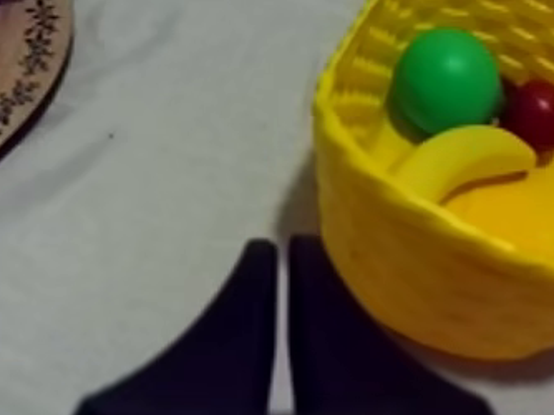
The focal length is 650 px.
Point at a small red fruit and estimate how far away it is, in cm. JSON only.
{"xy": [539, 113], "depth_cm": 37.4}
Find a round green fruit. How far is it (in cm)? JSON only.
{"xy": [447, 80], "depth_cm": 35.9}
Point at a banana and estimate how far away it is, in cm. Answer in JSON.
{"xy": [465, 161], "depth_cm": 34.4}
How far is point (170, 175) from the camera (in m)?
0.332
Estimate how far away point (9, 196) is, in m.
0.300
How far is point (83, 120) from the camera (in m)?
0.346
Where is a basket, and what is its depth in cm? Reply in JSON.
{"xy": [465, 264], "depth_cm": 22.2}
